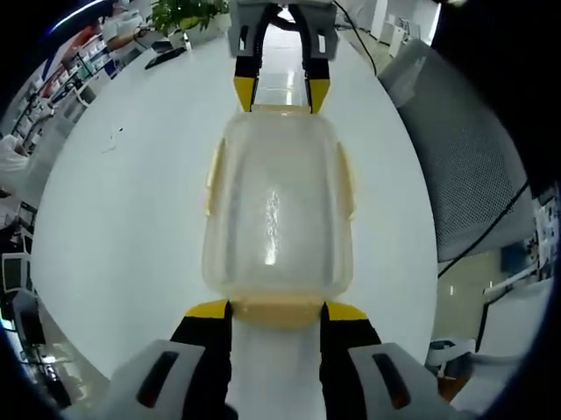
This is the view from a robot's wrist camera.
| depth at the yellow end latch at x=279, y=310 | 11.3 cm. |
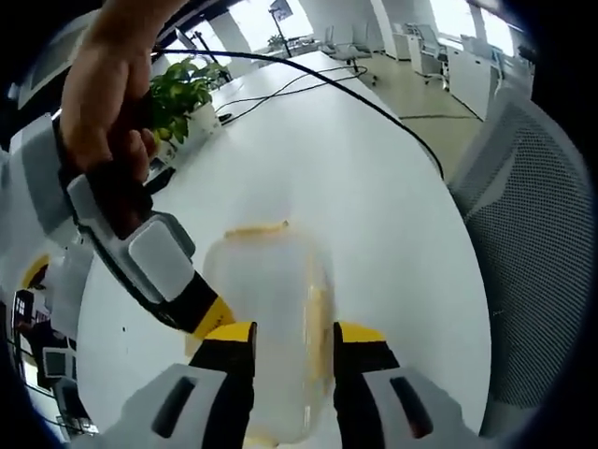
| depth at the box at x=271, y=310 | 20.0 cm. |
